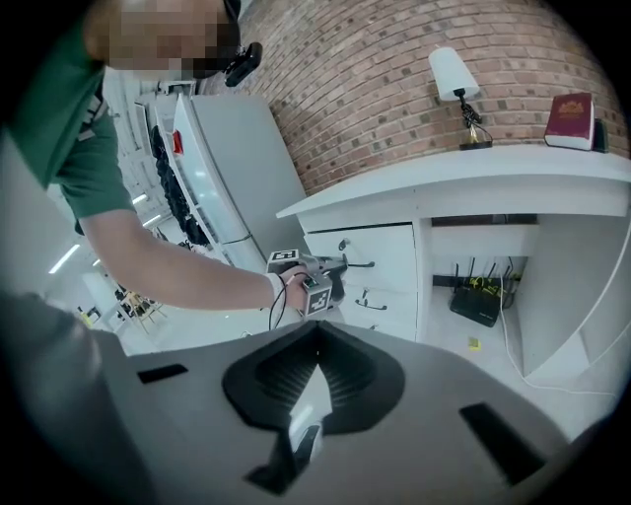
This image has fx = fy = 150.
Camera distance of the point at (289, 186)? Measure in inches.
I'd say 34.8 in.
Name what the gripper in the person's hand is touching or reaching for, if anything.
A dark handle on the white desk's front
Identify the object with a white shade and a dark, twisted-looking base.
A table lamp
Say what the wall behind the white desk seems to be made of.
The wall seems to be made of brick.
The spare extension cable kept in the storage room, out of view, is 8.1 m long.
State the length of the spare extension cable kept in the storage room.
The spare extension cable is 8.1 m long.
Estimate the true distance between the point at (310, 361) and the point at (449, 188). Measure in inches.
Approximately 11.9 in.
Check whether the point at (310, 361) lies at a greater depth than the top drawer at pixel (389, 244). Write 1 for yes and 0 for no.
0
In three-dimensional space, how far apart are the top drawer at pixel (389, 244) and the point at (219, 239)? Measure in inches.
Estimated: 44.0 in.
